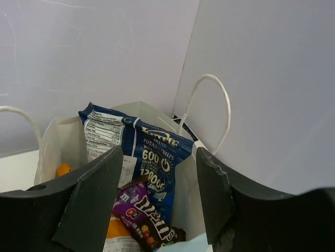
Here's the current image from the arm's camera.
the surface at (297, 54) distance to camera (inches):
14.4
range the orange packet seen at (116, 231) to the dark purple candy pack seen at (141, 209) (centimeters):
3.5
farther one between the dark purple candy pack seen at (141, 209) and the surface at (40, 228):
dark purple candy pack seen at (141, 209)
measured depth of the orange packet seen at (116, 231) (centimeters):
22.6
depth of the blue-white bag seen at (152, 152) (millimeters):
235
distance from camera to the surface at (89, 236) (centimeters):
8.6
